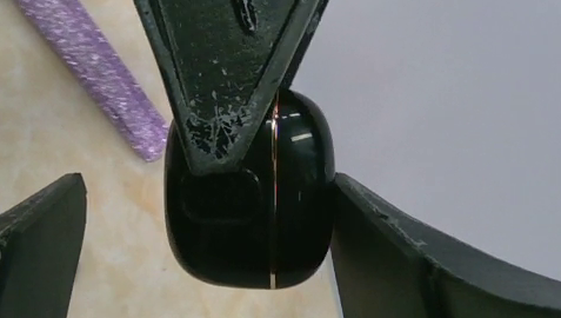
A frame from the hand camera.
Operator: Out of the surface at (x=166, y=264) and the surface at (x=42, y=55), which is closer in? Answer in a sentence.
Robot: The surface at (x=42, y=55) is nearer.
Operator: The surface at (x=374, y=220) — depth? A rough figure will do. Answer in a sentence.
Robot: Its depth is about 110 millimetres.
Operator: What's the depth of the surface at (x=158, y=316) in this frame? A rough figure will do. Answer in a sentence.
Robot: That's 461 millimetres.
